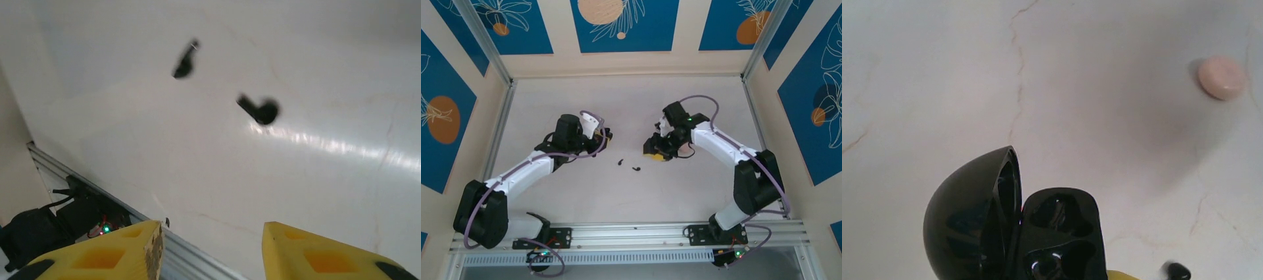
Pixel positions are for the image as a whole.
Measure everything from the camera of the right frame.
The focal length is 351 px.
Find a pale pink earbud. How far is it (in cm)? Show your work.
Location: (1222, 77)
Endpoints: (1196, 78), (1246, 78)
Size in the image = 1246 - 1196 = 50 px
True size ≈ 4.9 cm
Depth = focal length · true size / size in the image = 351 · 4.9 / 50 = 34.4 cm
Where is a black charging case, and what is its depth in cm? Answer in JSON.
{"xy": [1057, 275], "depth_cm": 7.8}
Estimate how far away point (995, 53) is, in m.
0.309
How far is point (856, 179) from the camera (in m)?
0.229
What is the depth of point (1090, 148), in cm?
28.9
